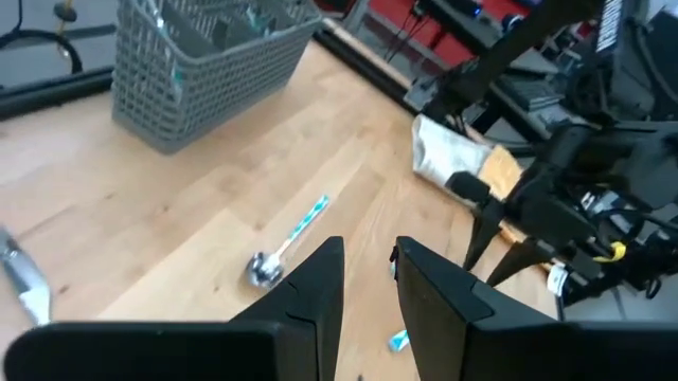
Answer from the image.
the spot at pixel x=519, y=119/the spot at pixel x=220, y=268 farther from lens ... The spot at pixel x=519, y=119
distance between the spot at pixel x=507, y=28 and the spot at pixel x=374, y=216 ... 1.07 m
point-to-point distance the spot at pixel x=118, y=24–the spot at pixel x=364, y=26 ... 2.81 m
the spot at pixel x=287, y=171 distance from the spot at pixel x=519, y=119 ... 0.90 m
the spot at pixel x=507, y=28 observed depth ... 1.20 m
